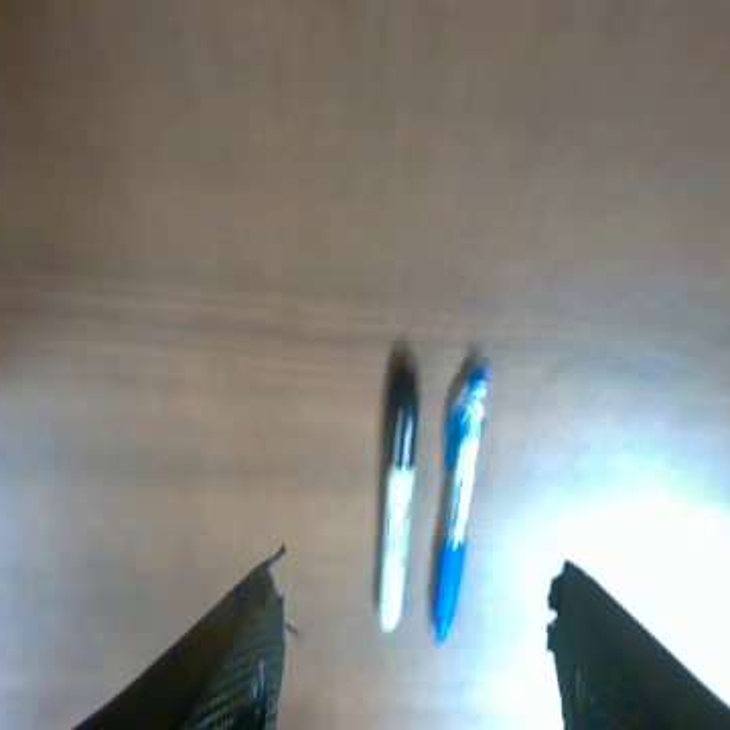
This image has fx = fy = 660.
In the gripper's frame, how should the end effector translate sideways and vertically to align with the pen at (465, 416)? Move the gripper 1.8 cm right and 7.6 cm down.
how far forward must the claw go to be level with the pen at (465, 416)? Approximately 19.1 cm.
